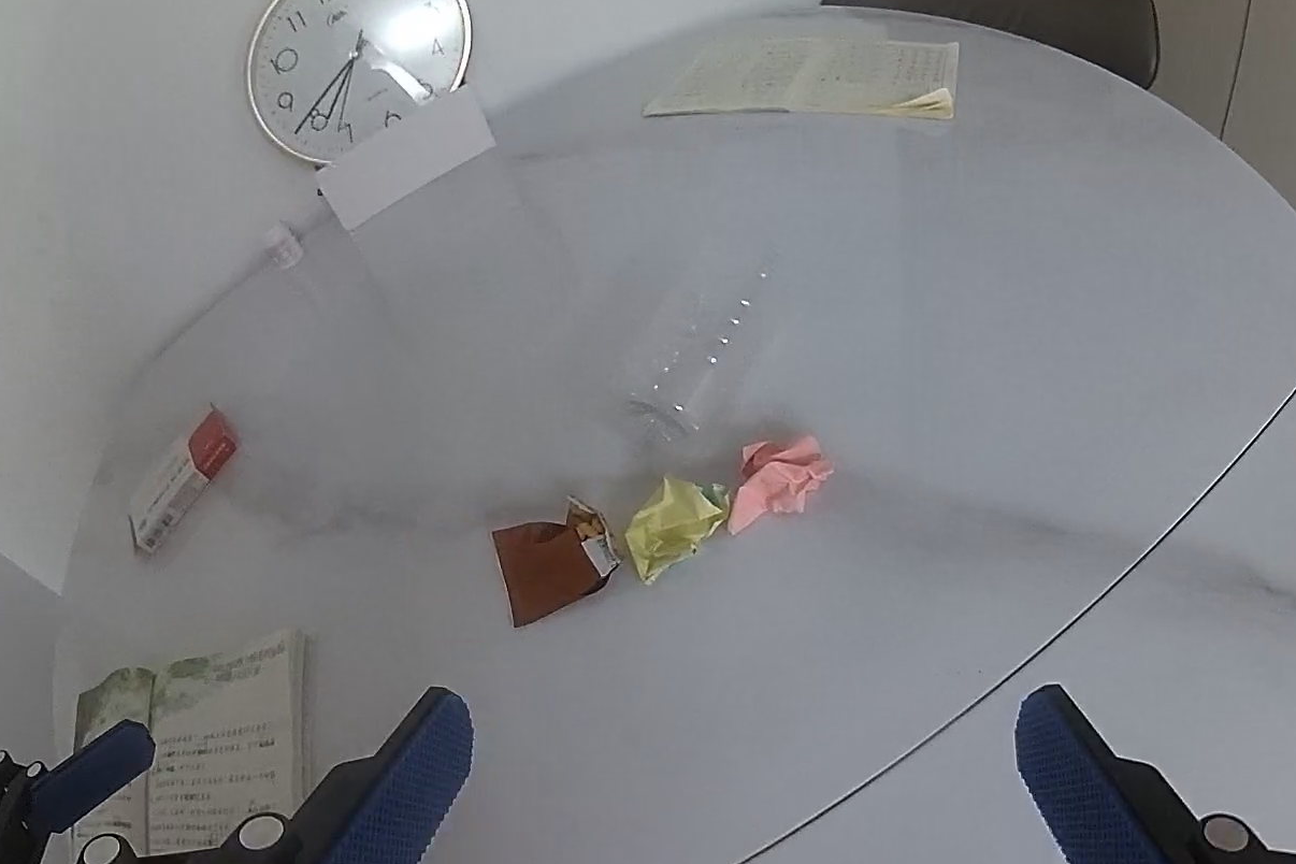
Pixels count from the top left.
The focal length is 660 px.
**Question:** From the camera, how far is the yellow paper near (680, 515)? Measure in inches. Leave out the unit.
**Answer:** 12.1

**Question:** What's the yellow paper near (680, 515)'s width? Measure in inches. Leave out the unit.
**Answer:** 1.3

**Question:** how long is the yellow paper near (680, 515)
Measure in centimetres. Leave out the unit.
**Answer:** 4.9

